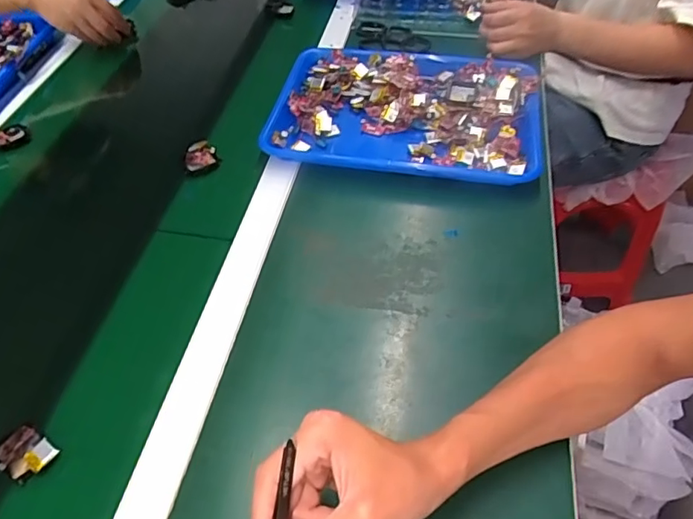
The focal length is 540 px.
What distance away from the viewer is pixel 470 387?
0.472 meters

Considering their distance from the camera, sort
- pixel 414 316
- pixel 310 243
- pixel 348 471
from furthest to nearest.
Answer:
pixel 310 243
pixel 414 316
pixel 348 471

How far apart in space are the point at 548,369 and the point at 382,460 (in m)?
0.157

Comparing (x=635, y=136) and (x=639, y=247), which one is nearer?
(x=635, y=136)

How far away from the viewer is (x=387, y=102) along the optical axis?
0.722 metres

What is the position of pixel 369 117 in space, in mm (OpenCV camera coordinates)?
(30, -183, 704)

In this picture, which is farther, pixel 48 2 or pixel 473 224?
pixel 48 2

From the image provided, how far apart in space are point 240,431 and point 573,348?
10.81 inches

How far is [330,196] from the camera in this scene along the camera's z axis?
66.0cm

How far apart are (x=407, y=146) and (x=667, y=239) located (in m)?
1.048

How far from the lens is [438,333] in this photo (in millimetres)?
508

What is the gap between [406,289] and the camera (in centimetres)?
54.1

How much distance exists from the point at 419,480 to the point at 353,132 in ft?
1.547

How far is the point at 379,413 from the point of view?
45.9 centimetres

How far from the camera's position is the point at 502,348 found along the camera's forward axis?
496 mm

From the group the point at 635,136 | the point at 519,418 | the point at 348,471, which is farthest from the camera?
the point at 635,136

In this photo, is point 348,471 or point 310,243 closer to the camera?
point 348,471

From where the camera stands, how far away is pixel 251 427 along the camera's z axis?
451 millimetres

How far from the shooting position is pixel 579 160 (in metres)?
0.982

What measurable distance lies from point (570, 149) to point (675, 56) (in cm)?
20.3

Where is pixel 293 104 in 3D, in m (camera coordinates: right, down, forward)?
(-0.068, -0.200, 0.698)

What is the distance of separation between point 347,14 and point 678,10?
48.8 cm

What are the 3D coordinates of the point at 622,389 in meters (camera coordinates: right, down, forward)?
(0.211, 0.100, 0.424)
